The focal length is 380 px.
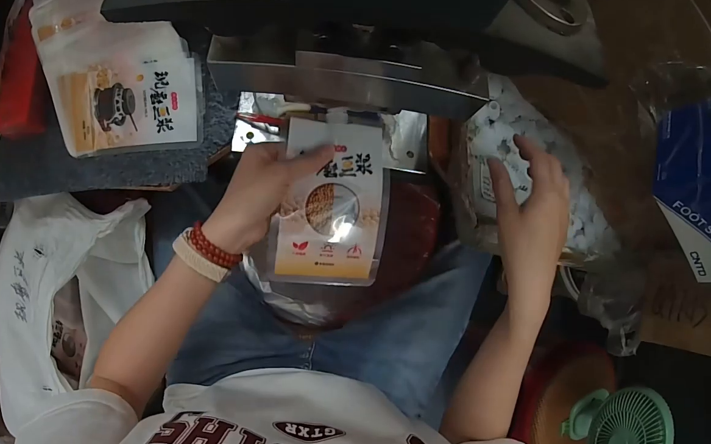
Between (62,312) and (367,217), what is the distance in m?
0.54

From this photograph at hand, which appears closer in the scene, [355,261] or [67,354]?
[355,261]

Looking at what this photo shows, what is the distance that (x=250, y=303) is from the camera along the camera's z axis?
1.754 ft

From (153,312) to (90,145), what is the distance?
216 millimetres

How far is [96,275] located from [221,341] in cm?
26.8

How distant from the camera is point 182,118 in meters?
0.37

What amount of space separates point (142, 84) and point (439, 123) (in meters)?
0.34

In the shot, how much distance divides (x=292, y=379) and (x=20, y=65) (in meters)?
0.50

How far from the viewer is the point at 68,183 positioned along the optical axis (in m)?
0.34

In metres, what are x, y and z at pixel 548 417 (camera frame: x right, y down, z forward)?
(0.462, 0.424, 0.689)

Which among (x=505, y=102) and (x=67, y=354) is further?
(x=67, y=354)

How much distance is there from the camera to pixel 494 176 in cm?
32.0

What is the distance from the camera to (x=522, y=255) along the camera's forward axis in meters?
0.28

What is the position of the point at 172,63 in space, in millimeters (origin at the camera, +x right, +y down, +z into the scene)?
(-189, -177, 344)

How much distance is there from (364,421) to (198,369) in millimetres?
286

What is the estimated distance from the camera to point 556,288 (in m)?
0.90

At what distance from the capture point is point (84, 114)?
330mm

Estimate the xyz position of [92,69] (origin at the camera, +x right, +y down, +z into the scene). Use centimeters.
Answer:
(-28.4, -18.1, 31.9)

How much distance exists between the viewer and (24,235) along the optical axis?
0.36m

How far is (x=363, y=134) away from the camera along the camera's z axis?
0.35m
